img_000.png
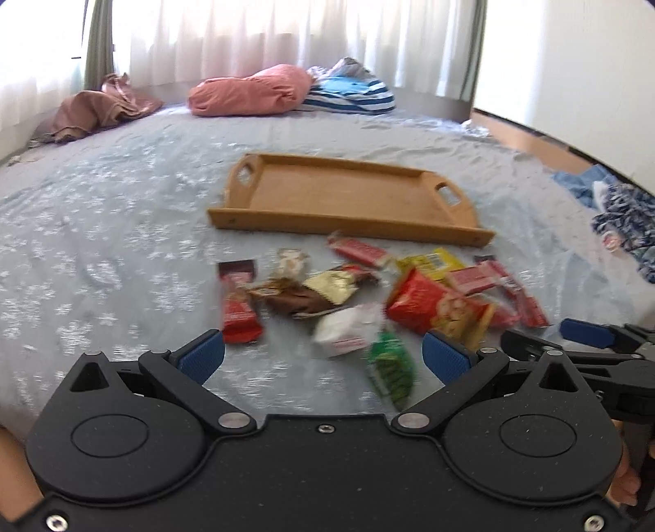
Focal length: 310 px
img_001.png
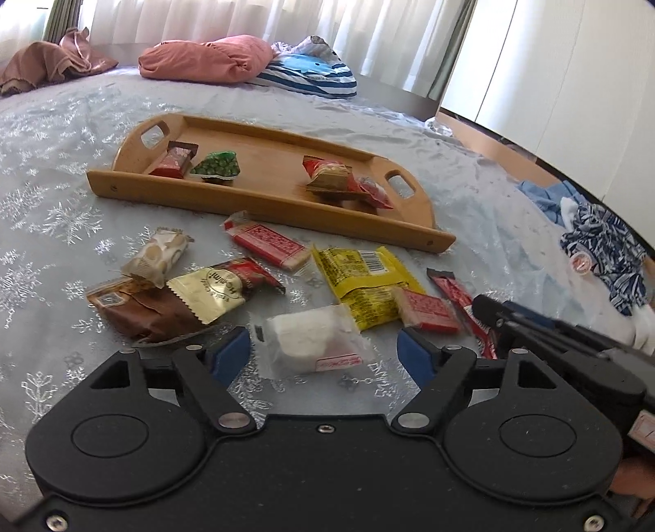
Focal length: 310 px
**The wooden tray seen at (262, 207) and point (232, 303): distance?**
0.116 m

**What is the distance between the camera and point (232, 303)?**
0.165 m

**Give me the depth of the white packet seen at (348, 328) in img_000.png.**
0.210 m

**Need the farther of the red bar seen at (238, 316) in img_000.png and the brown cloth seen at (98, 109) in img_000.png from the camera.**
the brown cloth

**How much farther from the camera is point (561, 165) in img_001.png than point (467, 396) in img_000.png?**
0.807 m

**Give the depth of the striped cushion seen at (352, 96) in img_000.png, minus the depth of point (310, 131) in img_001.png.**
0.725 m

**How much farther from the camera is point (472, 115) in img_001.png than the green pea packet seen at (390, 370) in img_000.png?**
1.096 m

